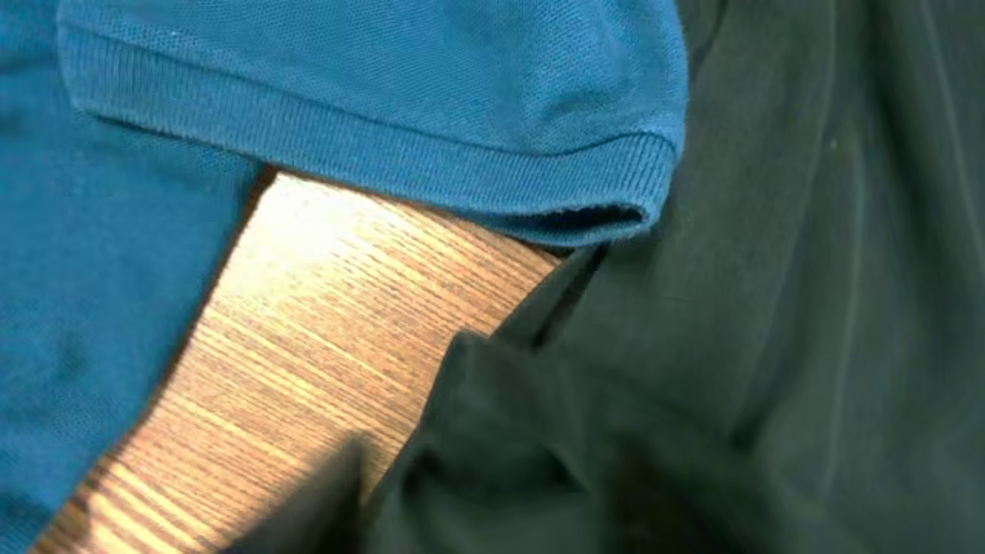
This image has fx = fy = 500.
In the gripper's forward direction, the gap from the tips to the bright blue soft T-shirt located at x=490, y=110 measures 2.8 in.
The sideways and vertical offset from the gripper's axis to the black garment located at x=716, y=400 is 2.7 in to the right and 1.1 in down.
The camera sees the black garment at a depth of 6.0 in.
